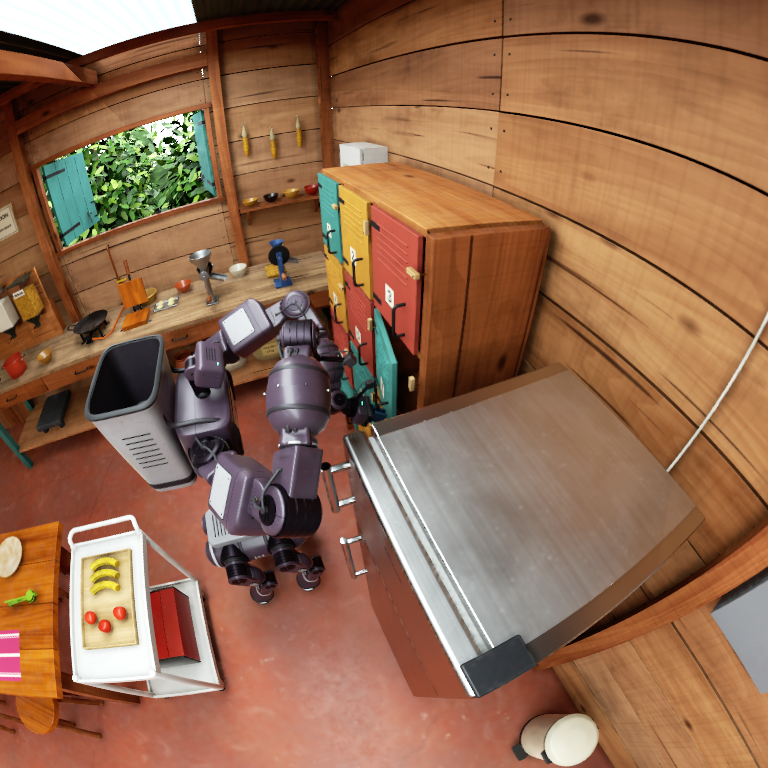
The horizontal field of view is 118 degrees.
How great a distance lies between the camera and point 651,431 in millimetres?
761

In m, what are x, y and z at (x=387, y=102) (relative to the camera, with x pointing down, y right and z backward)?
(-1.386, 0.017, -1.480)

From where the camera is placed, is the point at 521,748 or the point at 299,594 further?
the point at 299,594

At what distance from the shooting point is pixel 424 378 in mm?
1053

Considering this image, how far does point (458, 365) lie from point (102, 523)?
1587mm

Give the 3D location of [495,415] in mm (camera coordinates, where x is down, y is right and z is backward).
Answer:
(68, 240, -780)

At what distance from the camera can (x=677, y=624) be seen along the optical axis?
69.1cm

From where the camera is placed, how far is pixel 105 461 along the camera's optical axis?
237.6 centimetres

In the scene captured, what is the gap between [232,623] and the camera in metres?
1.615

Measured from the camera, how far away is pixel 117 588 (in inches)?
41.73

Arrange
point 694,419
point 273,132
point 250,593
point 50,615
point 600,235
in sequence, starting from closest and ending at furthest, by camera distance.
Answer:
point 694,419, point 600,235, point 50,615, point 250,593, point 273,132

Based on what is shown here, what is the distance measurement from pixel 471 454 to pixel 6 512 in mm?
3713

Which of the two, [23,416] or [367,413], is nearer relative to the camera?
[367,413]

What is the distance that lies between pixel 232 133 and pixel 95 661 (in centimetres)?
314.3

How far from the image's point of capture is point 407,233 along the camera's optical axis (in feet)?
2.774

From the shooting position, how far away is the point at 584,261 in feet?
2.746

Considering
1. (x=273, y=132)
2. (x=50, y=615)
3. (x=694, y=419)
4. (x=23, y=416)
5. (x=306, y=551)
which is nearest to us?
(x=694, y=419)

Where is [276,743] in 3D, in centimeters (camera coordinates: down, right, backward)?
(171.7, -51.3, -114.3)

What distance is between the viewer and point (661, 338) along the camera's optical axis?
0.680 metres

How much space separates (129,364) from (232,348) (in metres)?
0.358

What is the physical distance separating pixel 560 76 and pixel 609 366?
77.2 cm

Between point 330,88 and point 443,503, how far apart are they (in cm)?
283.0

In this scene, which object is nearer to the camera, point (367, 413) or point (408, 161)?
point (367, 413)
